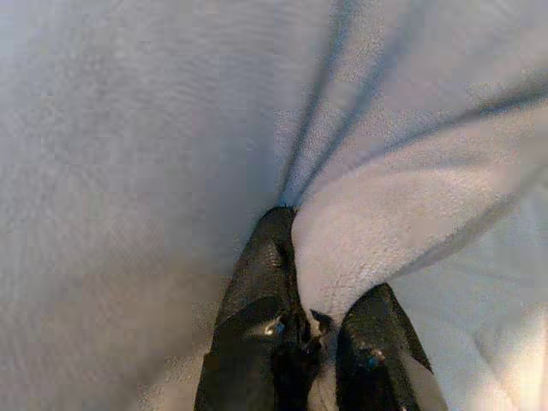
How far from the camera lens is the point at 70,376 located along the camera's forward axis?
64 mm

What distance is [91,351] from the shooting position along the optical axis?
2.58 inches

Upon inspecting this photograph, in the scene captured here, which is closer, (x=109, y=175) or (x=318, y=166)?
(x=109, y=175)

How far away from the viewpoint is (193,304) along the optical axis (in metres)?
0.08

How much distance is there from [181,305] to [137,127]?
1.49 inches

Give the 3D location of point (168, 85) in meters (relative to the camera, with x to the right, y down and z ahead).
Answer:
(-0.019, -0.021, 0.063)

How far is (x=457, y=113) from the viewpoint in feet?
0.25

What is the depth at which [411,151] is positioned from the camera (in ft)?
0.25

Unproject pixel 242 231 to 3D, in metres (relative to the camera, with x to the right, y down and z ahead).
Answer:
(-0.008, 0.007, 0.083)

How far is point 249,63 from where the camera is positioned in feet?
0.22

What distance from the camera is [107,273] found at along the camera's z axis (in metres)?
0.07

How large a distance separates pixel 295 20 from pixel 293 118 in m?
0.02

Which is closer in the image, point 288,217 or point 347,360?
point 347,360

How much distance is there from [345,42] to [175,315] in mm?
68

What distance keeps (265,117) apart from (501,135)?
0.05 metres

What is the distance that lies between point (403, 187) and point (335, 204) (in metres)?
0.01

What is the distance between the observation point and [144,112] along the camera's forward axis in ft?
0.20

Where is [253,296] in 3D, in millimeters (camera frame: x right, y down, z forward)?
(-4, 17, 64)

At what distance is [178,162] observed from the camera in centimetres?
6.8

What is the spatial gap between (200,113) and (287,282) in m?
0.04
